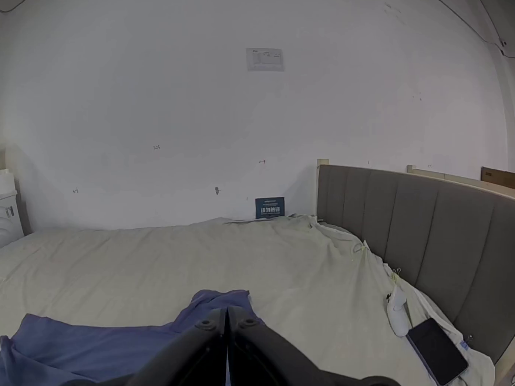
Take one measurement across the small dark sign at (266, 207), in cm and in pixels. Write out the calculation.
Physical span: about 17.5 cm
Endpoints: (255, 208), (284, 207)
Span in the image = sqrt((284 - 255)^2 + (208 - 207)^2) = 29 px
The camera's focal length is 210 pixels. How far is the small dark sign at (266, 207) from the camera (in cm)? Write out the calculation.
Depth = focal length * physical span / span in the image = 210 * 17.5 / 29 = 126.7 cm
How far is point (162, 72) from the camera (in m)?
1.009
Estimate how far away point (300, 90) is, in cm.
105.8
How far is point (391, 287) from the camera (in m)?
0.427
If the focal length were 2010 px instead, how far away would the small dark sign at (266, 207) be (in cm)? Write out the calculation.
Depth = focal length * physical span / span in the image = 2010 * 17.5 / 29 = 1212.9 cm
